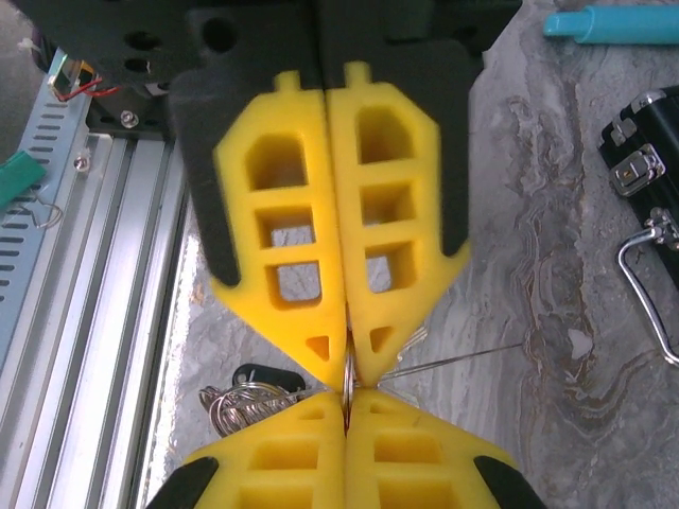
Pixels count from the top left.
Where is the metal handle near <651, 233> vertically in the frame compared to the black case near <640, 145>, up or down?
down
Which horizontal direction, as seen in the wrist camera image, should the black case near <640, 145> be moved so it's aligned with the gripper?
left
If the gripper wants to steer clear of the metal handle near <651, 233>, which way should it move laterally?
left
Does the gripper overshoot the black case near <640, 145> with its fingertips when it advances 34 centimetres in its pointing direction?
yes
